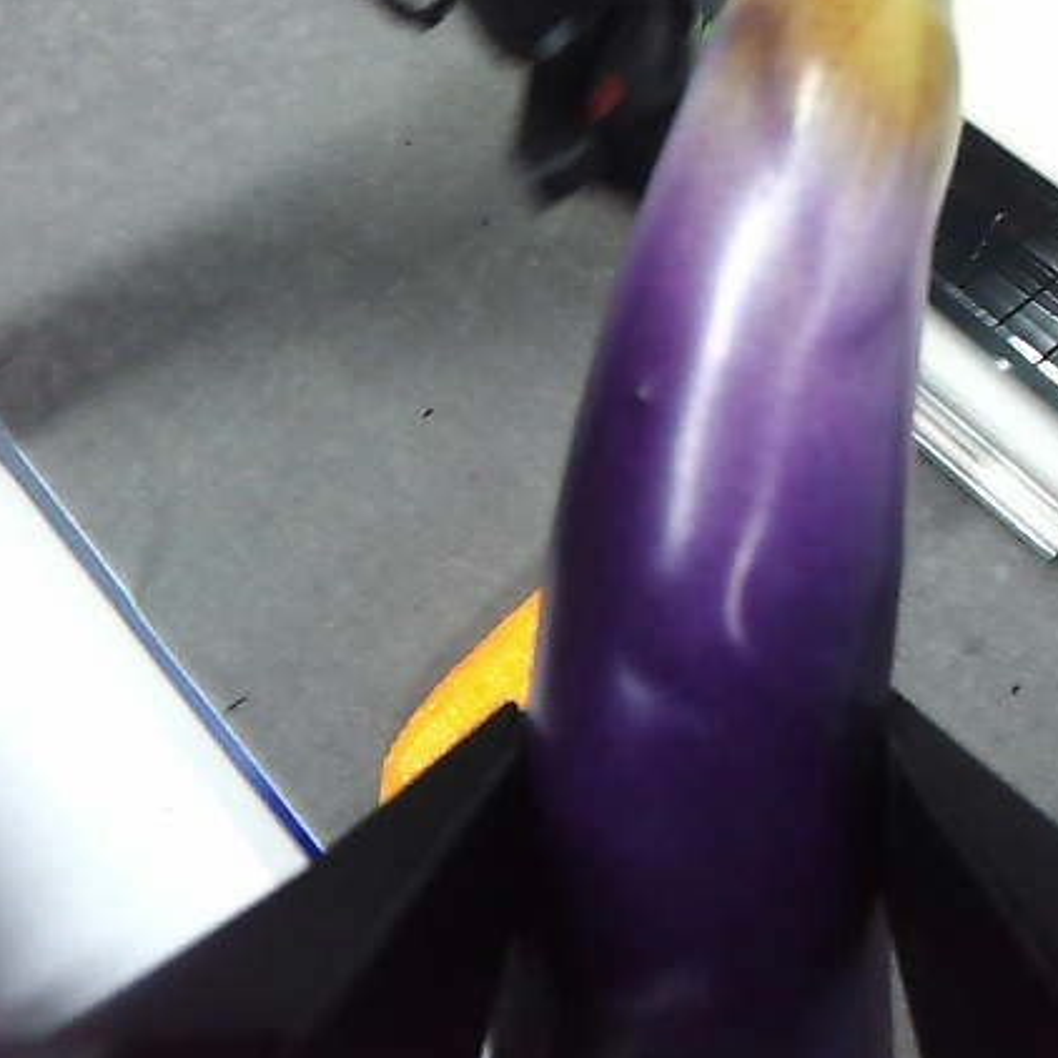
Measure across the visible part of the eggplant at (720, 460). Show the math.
Physical size ≈ 3.0 cm
Opposite edges: (573, 449), (905, 475)
Size in the image = sqrt((905 - 573)^2 + (475 - 449)^2) = 333 px
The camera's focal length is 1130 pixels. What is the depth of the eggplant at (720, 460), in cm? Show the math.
Depth = focal length * physical size / size in the image = 1130 * 3.0 / 333 = 10.2 cm
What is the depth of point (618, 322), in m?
0.101
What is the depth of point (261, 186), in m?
0.620
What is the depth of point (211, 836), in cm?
44.7
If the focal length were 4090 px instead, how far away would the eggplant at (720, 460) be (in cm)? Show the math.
Depth = focal length * physical size / size in the image = 4090 * 3.0 / 333 = 36.8 cm
